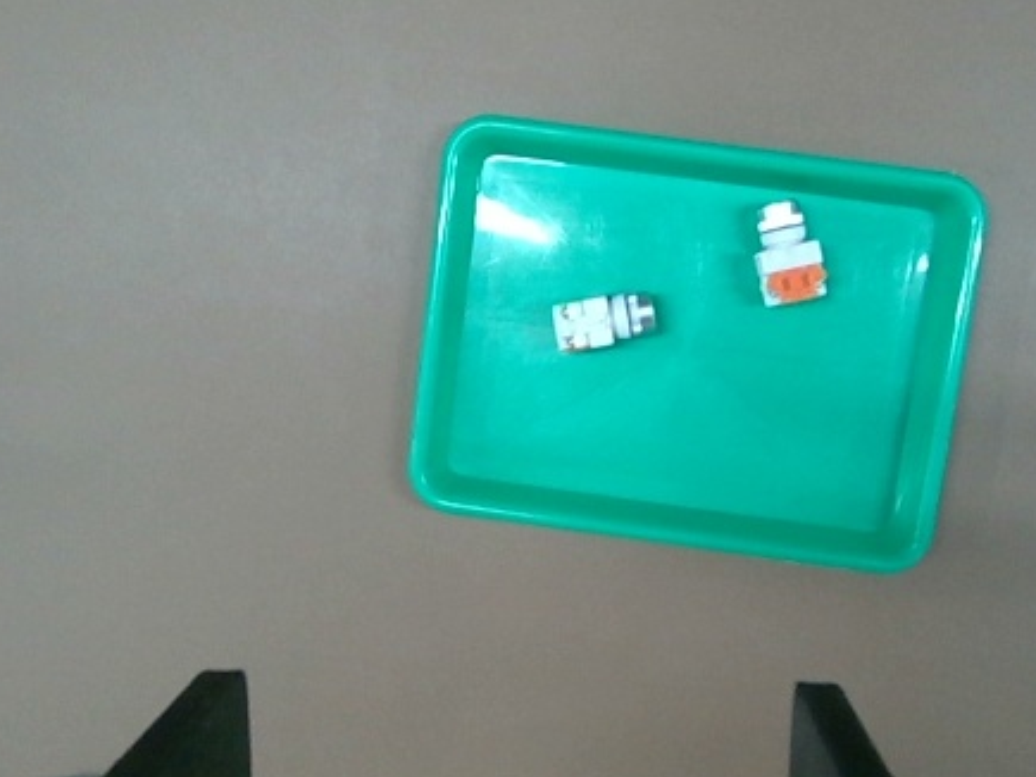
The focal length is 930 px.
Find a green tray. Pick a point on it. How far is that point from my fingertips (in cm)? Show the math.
Where the fingertips would meet: at (521, 736), depth ≈ 16.4 cm
Green tray: at (753, 430), depth ≈ 60.8 cm
Forward = object depth - fingertip depth = 60.8 - 16.4 = 44.4 cm
Right of the fingertips ≈ 12.5 cm
Down from the fingertips ≈ -3.4 cm
Distance = √(forward² + right² + down²) = √(44.4² + 12.5² + (-3.4)²) = 46.3 cm
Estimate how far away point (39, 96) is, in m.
0.605
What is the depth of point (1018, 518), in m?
0.607
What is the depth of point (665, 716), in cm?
63.2
